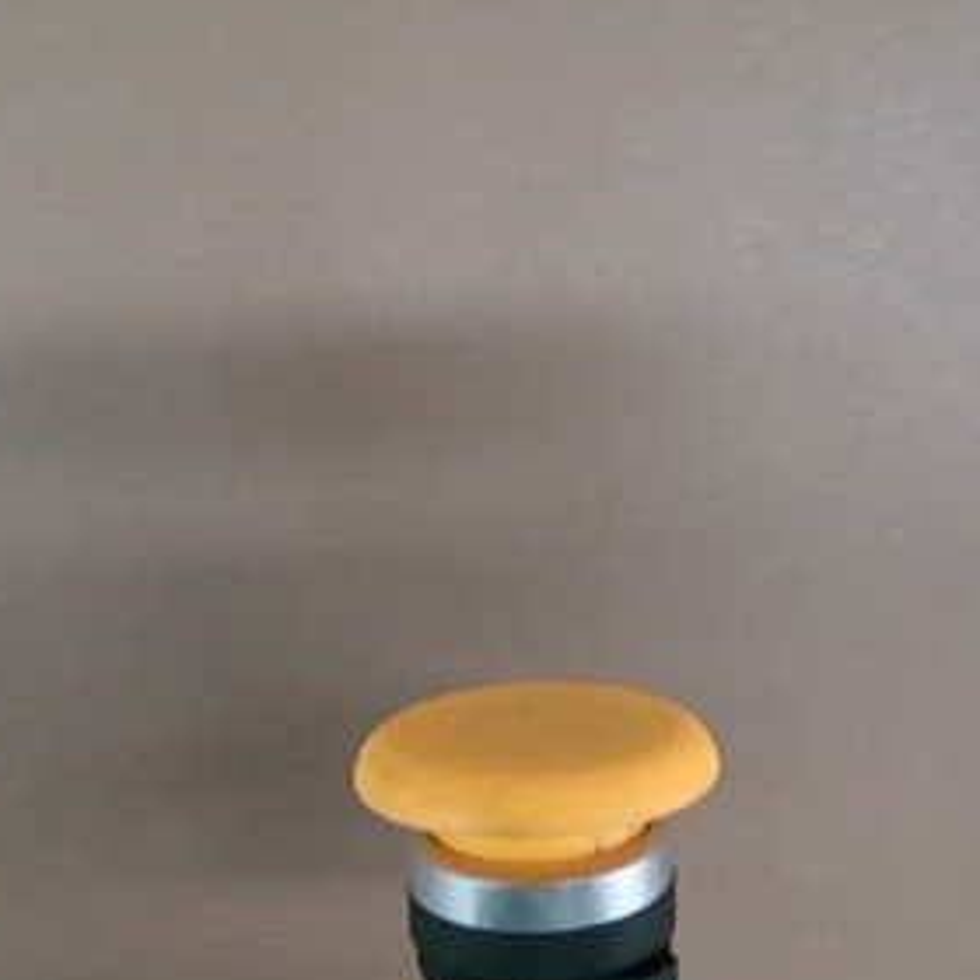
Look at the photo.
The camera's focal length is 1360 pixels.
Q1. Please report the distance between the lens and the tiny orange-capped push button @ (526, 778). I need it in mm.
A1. Approximately 137 millimetres.

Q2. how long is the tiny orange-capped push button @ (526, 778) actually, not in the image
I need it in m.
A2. Approximately 0.037 metres.

